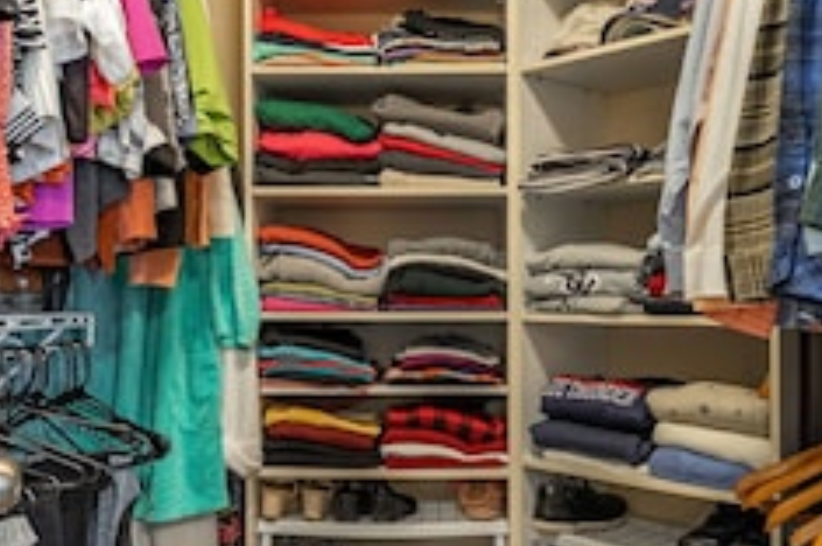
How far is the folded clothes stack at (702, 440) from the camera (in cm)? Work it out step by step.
Endpoints: (650, 440), (773, 441)
Physical span ≈ 23.0 cm
Apparent span = √((773 - 650)² + (441 - 440)²) = 123 px
Focal length ≈ 970 px
Distance from the camera = focal length × physical span / apparent span = 970 × 23.0 / 123 = 181.4 cm
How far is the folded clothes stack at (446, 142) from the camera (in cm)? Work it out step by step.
Endpoints: (378, 135), (504, 142)
Physical span ≈ 28.2 cm
Apparent span = √((504 - 378)² + (142 - 135)²) = 126 px
Distance from the camera = focal length × physical span / apparent span = 970 × 28.2 / 126 = 217.1 cm
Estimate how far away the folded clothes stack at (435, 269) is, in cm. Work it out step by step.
Endpoints: (380, 274), (506, 274)
Physical span ≈ 28.1 cm
Apparent span = 506 - 380 = 126 px
Distance from the camera = focal length × physical span / apparent span = 970 × 28.1 / 126 = 216.3 cm
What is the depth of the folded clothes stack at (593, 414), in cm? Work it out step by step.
Endpoints: (534, 422), (656, 422)
Physical span ≈ 25.3 cm
Apparent span = 656 - 534 = 122 px
Distance from the camera = focal length × physical span / apparent span = 970 × 25.3 / 122 = 201.2 cm
